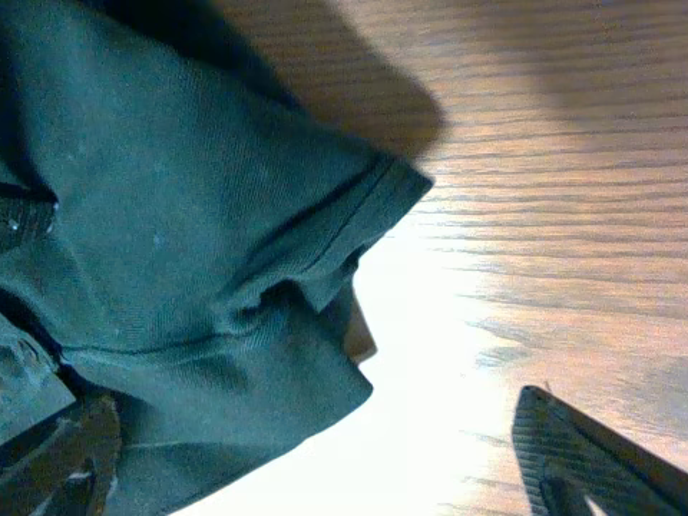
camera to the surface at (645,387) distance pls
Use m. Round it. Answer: Roughly 0.19 m.
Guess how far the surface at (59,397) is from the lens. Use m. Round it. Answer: Roughly 0.21 m.
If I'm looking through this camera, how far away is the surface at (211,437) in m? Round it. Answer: I'd estimate 0.21 m.
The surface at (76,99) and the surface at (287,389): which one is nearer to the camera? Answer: The surface at (76,99) is closer.
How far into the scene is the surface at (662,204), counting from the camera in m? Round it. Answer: The camera is 0.17 m from the surface at (662,204).
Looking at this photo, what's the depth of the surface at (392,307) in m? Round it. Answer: The camera is 0.20 m from the surface at (392,307).
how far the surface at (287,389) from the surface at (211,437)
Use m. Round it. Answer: Close to 0.05 m.
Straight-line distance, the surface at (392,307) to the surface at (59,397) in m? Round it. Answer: Looks like 0.16 m.
